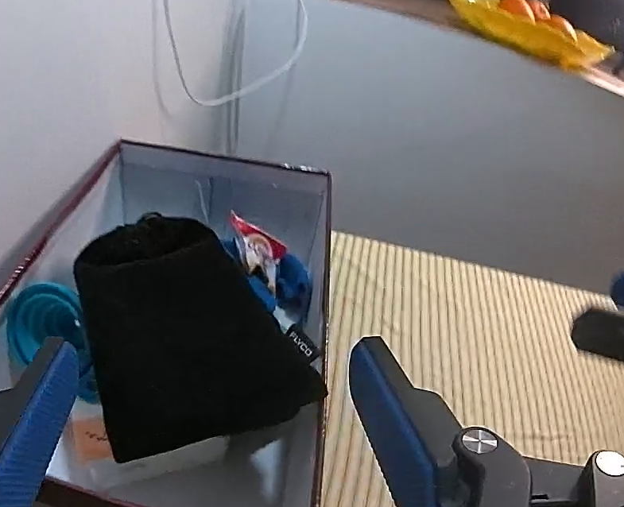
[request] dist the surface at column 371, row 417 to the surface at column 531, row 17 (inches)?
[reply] 28.4
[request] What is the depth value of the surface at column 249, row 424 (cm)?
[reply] 20.6
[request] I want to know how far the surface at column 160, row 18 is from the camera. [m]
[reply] 0.401
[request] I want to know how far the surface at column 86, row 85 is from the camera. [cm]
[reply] 30.9
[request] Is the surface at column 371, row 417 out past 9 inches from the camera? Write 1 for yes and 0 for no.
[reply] 0
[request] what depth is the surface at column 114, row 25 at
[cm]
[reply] 32.2
